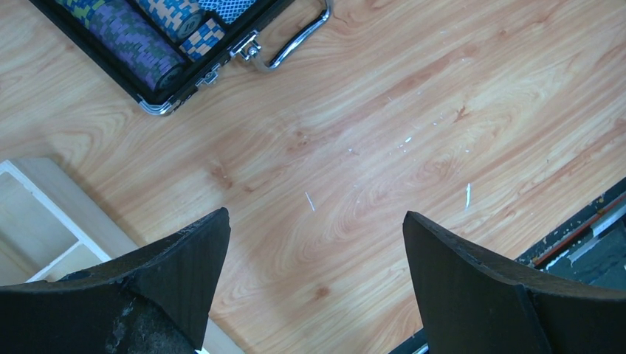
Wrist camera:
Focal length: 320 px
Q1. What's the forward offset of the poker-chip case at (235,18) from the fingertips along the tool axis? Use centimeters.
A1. Estimated 21.2 centimeters.

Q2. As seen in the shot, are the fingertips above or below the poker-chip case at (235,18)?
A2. The fingertips appear below the poker-chip case at (235,18) in the shot.

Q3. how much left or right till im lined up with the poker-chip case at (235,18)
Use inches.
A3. It's 2.9 inches left.

